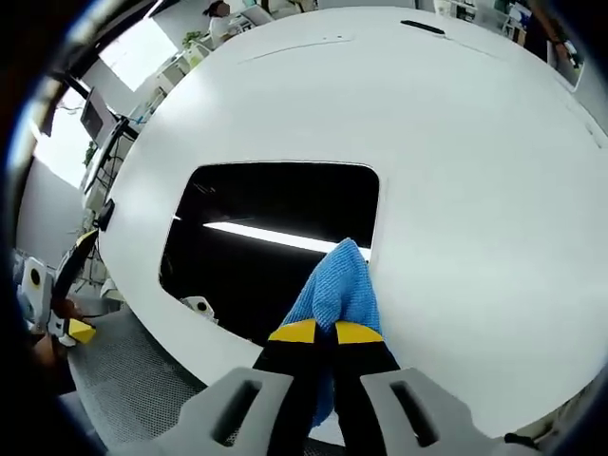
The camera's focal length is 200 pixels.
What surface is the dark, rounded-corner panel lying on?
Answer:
It is lying on a smooth white tabletop.
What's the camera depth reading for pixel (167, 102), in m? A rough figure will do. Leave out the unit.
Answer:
0.43
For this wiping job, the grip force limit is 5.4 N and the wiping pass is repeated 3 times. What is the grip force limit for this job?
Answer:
The grip force limit is 5.4 N.
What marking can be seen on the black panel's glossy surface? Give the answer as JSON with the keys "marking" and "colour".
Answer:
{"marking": "a streak of reflected light", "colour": "white"}
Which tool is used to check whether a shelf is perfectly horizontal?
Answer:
A spirit level
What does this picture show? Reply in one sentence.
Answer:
A gripper with yellow-marked tips holds a blue cloth over a shiny black panel on a white table, with a room and bright windows in the background.
